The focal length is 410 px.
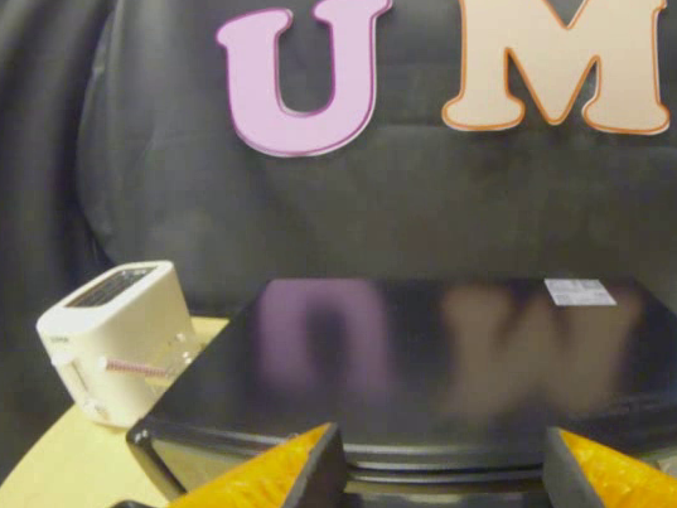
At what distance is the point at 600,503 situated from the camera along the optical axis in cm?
6.7

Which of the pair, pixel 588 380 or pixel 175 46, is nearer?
pixel 588 380

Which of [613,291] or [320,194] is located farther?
[320,194]

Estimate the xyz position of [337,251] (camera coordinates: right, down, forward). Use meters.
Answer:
(-0.003, -0.005, 0.691)

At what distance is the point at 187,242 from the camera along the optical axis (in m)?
0.76

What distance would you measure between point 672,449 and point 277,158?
0.65m

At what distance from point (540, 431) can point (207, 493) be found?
0.448 ft

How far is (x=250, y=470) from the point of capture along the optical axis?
0.362 feet

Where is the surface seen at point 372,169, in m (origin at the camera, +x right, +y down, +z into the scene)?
(0.048, -0.149, 0.626)

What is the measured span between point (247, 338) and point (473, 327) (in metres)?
0.15

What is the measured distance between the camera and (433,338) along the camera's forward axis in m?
0.24

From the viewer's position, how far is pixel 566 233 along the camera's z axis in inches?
23.04

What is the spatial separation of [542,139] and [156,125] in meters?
0.67

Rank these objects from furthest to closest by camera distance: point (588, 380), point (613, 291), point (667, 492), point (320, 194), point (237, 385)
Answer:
point (320, 194) > point (613, 291) > point (237, 385) > point (588, 380) > point (667, 492)

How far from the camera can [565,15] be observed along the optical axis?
0.45 metres

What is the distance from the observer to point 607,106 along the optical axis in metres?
0.49

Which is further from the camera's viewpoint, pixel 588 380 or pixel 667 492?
pixel 588 380

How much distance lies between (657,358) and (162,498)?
456 mm

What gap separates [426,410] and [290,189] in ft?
1.80

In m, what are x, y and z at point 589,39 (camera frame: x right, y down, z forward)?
(0.338, -0.382, 0.453)

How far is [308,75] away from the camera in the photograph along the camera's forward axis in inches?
23.45

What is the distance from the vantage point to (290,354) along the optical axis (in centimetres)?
24.1

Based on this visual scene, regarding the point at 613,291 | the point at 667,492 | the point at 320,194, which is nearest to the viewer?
the point at 667,492
